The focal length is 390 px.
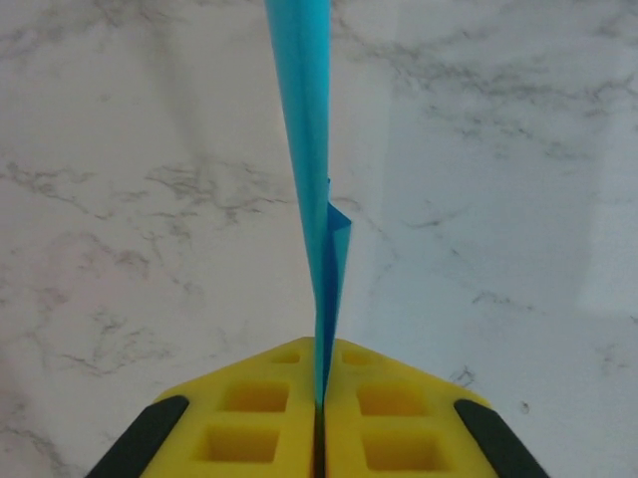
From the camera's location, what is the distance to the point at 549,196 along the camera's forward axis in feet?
0.55

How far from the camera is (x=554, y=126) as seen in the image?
17.0 cm

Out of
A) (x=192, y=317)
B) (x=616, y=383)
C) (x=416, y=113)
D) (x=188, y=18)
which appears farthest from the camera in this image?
(x=188, y=18)

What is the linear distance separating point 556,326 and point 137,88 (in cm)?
26.5

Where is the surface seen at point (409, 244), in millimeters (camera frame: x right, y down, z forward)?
(43, 3, 184)

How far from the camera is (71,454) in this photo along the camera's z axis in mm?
231

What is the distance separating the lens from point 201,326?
0.21 metres

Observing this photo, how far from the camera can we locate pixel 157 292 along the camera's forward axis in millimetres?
224

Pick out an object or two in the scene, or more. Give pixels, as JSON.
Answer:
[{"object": "paper", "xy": [304, 119]}]

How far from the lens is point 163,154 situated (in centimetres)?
23.3

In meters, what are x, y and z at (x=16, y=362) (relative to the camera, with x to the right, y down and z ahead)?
(-0.196, 0.082, 0.252)

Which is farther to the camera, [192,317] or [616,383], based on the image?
[192,317]

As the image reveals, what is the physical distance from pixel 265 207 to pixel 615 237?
6.26 inches

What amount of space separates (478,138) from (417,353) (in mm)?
102

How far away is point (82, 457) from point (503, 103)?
300 millimetres

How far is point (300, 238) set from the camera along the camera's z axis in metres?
0.20

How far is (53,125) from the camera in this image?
0.26m

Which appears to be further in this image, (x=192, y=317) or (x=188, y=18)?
(x=188, y=18)
